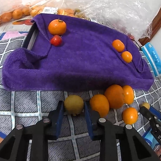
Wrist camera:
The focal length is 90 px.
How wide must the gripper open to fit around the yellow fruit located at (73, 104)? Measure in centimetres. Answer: roughly 2.5 centimetres
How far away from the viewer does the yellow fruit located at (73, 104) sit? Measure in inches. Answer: roughly 4.3 inches
